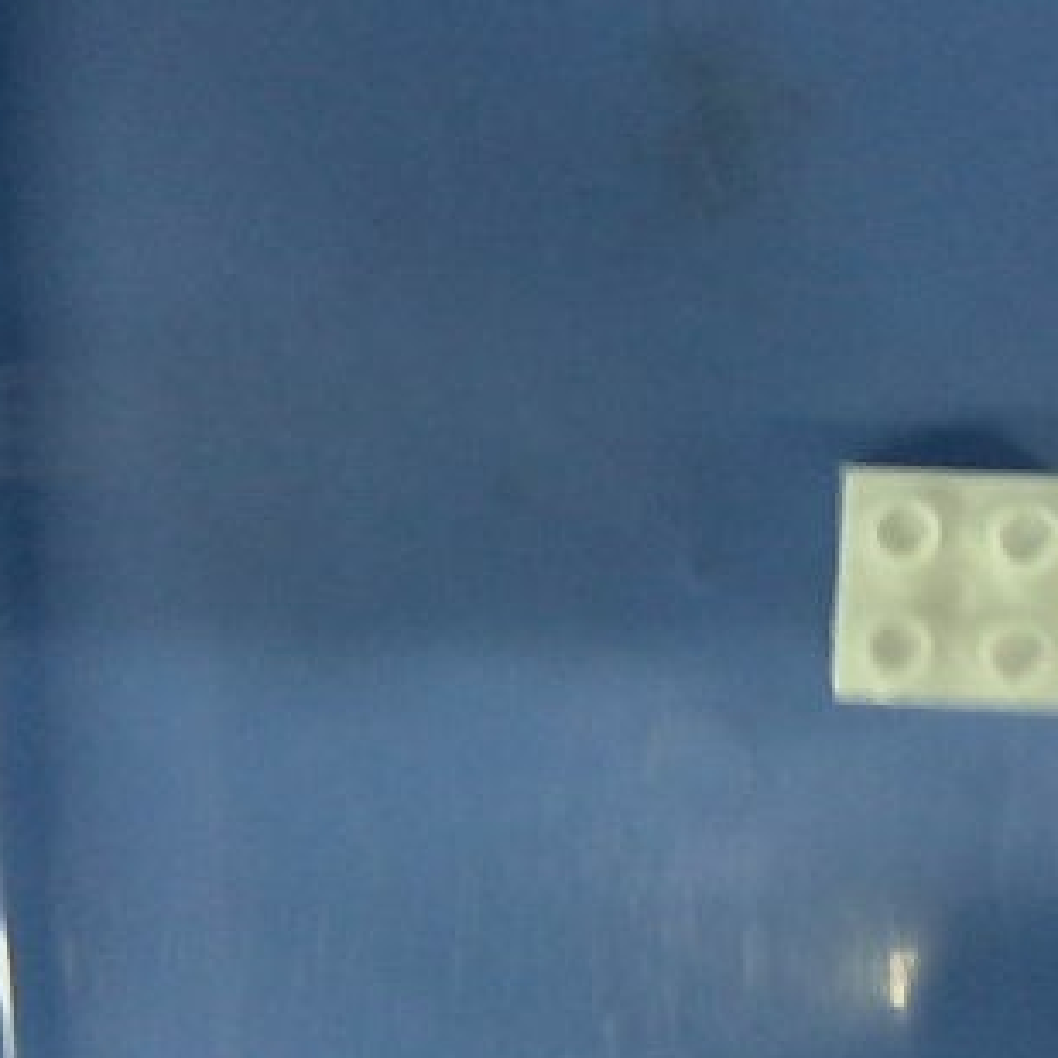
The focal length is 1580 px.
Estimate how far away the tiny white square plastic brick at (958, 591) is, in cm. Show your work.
Real size ≈ 3.6 cm
Endpoints: (952, 708), (966, 469)
Size in pixels = √((966 − 952)² + (708 − 469)²) = 239 px
Depth = focal length × real size ÷ size in pixels = 1580 × 3.6 ÷ 239 = 23.8 cm
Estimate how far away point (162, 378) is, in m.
0.24
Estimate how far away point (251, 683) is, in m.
0.25
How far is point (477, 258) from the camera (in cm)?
24.1
